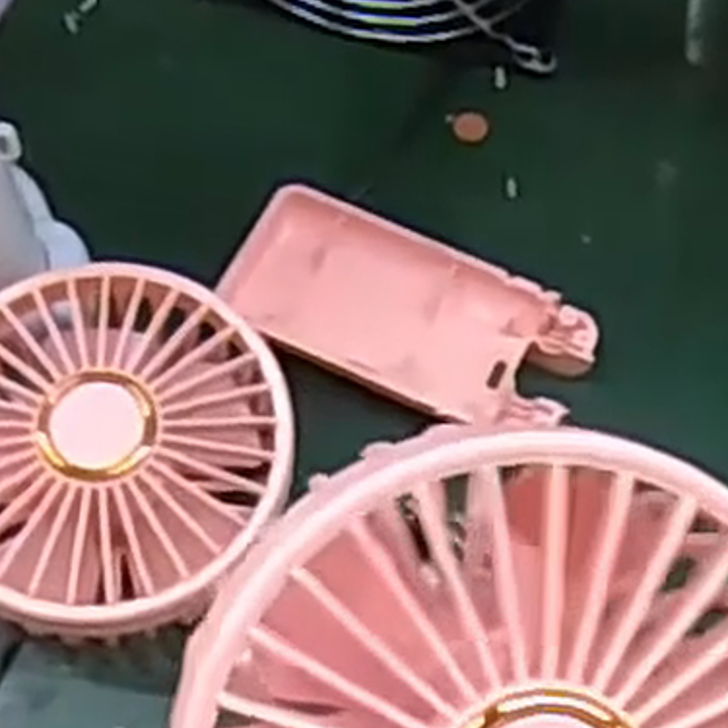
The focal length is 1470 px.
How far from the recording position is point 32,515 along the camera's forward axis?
32.9 centimetres

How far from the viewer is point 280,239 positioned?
402 mm

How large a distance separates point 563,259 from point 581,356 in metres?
0.037

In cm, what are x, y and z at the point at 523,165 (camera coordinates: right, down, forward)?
(4.6, -5.7, 42.2)

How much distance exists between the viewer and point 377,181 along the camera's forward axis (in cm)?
42.1

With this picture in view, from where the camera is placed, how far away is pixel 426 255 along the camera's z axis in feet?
1.302

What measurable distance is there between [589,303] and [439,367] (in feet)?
0.156

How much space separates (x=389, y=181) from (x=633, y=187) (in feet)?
0.227

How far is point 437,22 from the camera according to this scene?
416 mm

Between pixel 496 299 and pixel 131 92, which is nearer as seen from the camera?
pixel 496 299

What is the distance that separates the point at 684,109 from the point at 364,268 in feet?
0.350

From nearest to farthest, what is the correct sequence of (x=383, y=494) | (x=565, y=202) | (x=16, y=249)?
1. (x=383, y=494)
2. (x=16, y=249)
3. (x=565, y=202)

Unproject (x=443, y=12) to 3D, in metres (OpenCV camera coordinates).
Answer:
(0.022, -0.099, 0.413)

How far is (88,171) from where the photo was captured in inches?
19.15

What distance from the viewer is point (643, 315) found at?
40.2 cm

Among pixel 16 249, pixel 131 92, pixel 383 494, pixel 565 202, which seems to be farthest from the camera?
pixel 131 92

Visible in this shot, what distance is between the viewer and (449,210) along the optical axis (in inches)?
16.35

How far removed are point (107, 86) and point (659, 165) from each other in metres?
0.177

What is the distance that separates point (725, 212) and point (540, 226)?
5.1cm

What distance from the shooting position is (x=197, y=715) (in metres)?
0.179

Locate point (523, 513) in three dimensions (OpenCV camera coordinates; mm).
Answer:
(23, 21, 209)

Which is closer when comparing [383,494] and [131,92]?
[383,494]

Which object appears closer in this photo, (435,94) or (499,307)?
(499,307)
